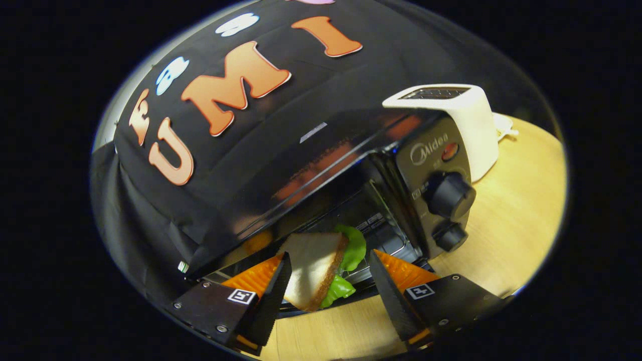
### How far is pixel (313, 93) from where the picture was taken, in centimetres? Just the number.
43.5

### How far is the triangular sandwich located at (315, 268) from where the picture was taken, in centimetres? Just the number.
13.0

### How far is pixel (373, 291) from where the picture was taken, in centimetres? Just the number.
14.9

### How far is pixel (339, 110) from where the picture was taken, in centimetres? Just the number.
47.7

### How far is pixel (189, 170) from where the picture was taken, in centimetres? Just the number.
49.9

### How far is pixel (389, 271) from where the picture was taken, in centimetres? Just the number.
9.2

